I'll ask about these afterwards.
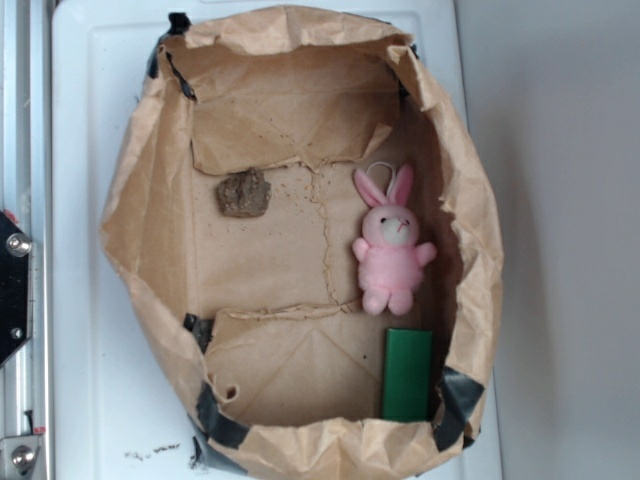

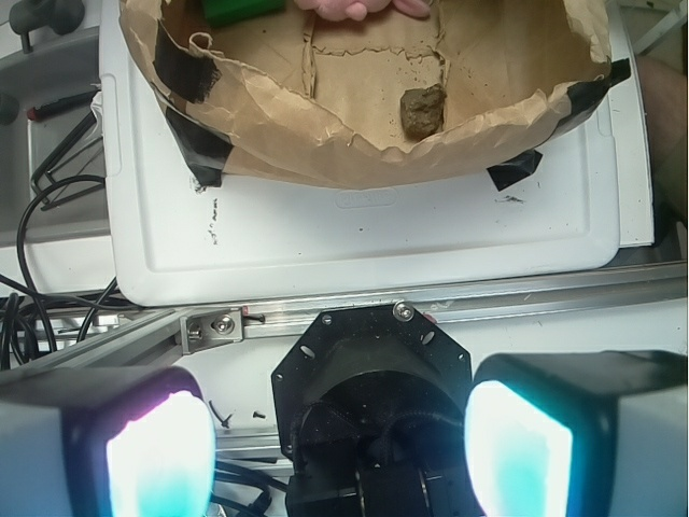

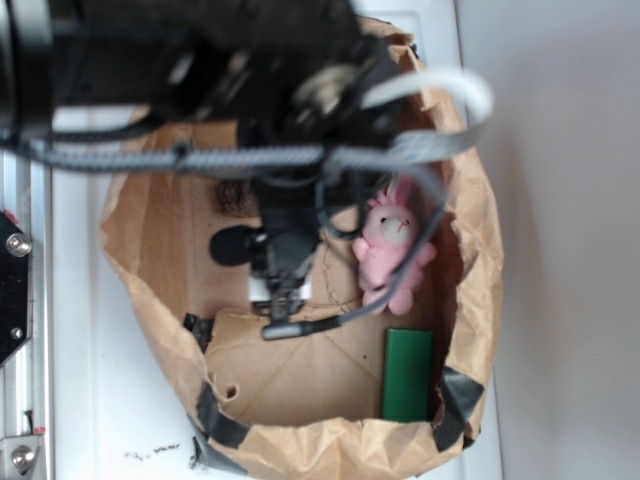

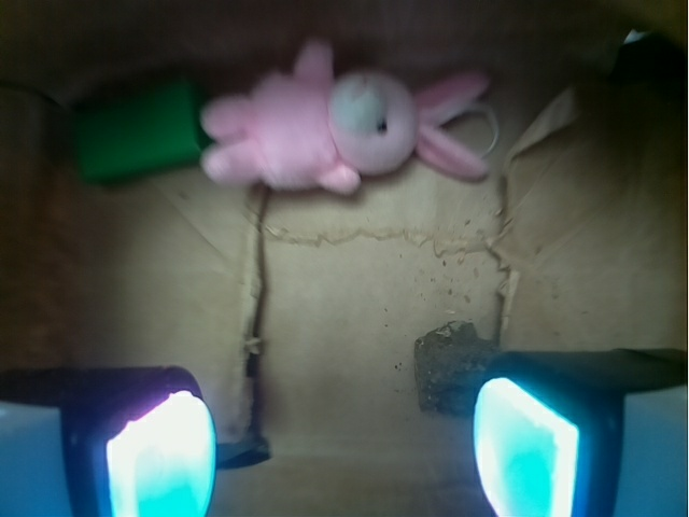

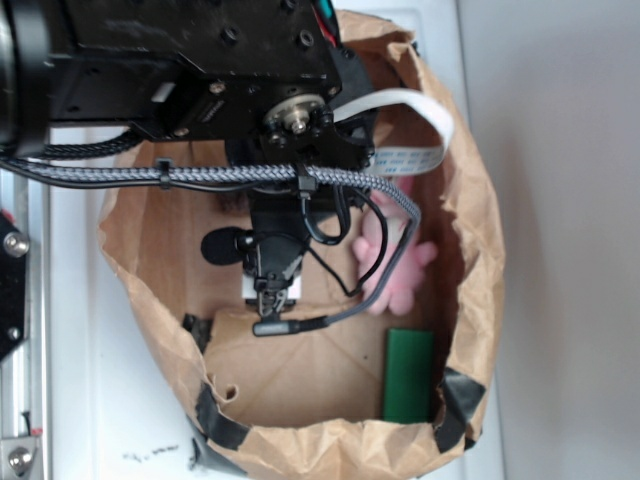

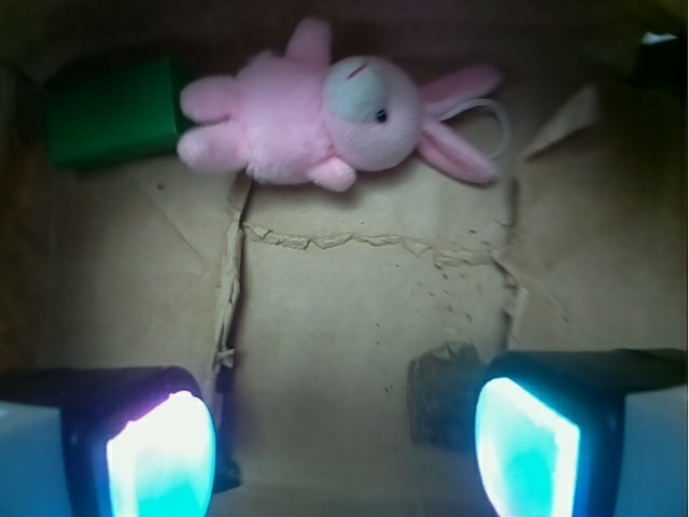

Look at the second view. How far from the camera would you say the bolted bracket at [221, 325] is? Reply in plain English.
Close to 0.273 m.
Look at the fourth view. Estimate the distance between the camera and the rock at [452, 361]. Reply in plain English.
It's about 0.151 m away.
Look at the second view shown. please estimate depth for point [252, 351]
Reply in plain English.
It's roughly 0.283 m from the lens.
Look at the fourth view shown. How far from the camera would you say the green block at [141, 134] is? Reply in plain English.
0.147 m from the camera.
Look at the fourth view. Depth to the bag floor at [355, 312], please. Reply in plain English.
The depth is 0.160 m.
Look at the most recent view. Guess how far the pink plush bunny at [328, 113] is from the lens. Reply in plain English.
I'd say 0.108 m.
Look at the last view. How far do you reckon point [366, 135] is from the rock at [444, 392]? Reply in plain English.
Straight line: 0.098 m.
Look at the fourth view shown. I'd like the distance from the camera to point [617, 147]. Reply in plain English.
I'd estimate 0.141 m.
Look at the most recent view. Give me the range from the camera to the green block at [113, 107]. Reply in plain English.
Approximately 0.131 m.
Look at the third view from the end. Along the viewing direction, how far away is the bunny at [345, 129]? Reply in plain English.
Approximately 0.122 m.
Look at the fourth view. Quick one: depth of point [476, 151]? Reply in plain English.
I'd estimate 0.151 m.
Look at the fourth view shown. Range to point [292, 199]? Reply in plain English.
Estimated at 0.165 m.
